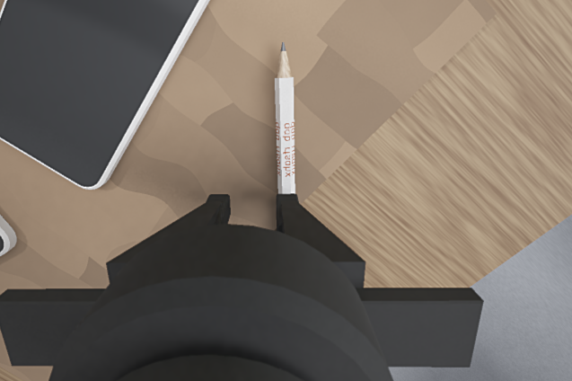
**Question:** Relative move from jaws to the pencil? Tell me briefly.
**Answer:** To get to the pencil: 0.016 m right, 0.041 m up and 0.001 m forward.

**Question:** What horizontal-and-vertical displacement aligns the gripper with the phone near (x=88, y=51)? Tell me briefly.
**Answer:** Just 0.075 m left and 0.074 m up.

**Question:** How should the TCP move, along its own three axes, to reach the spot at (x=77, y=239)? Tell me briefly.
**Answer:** Should be 0.105 m left, 0.030 m down and 0.016 m forward.

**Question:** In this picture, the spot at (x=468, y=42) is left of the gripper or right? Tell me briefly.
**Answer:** Should be right.

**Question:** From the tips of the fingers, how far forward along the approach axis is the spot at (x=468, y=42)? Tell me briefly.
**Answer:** The spot at (x=468, y=42) is 0.009 m ahead.

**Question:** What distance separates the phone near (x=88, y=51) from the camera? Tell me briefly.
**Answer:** That's 0.146 m.

